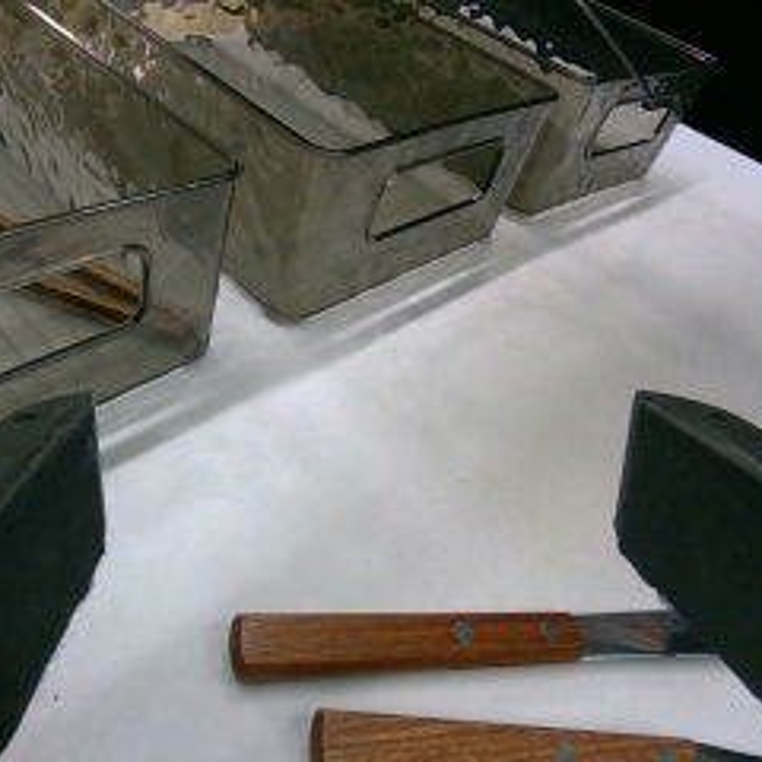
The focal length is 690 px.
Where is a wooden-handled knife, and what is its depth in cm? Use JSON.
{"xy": [287, 646], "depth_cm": 17.3}
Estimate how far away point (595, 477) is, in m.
0.250
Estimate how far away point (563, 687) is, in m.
0.190
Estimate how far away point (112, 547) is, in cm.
19.2
